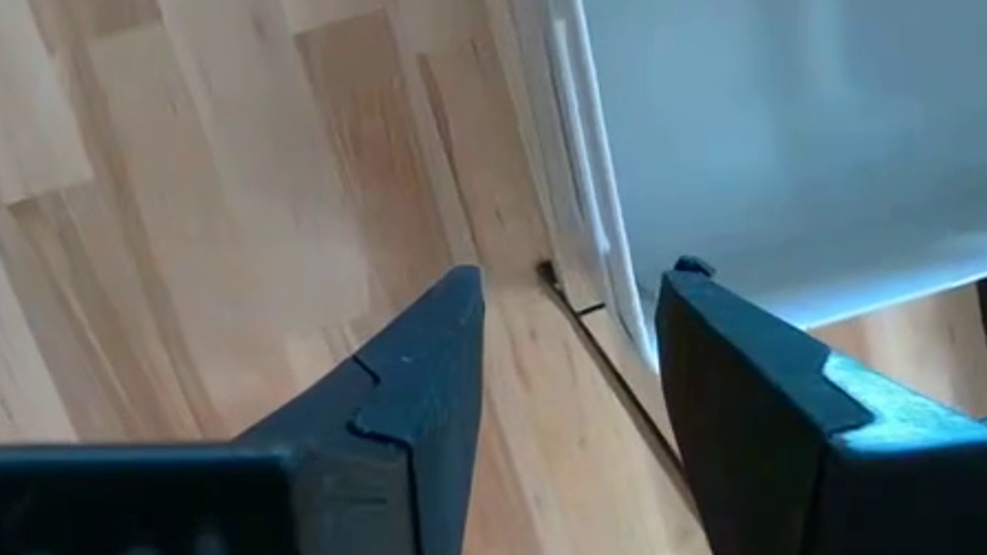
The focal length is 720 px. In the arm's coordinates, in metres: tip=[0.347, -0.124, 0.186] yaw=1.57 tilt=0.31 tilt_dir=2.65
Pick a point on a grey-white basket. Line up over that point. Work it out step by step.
Grey-white basket: pixel (825, 60)
Where the gripper would land: (458, 177)
Error right in the image ≈ 0.140 m
Error up in the image ≈ 0.048 m
Image right, in the arm's axes = (cos(yaw), sin(yaw)) = (cos(1.57), sin(1.57)) = (0.001, 1.000)
Image up, in the arm's axes = (-sin(yaw), cos(yaw)) = (-1.000, 0.001)
Move = error right × image right + error up × image up = 0.140 × (0.001, 1.000) + 0.048 × (-1.000, 0.001) = (-0.048, 0.140) m
Goal = tip + move = (0.347, -0.124) + (-0.048, 0.140) = (0.299, 0.016) m
Distance to move = √((-0.048)² + 0.140²) = 0.148 m
Lined up already (within 0.02 m)? 0.148 ≥ 0.02, so no
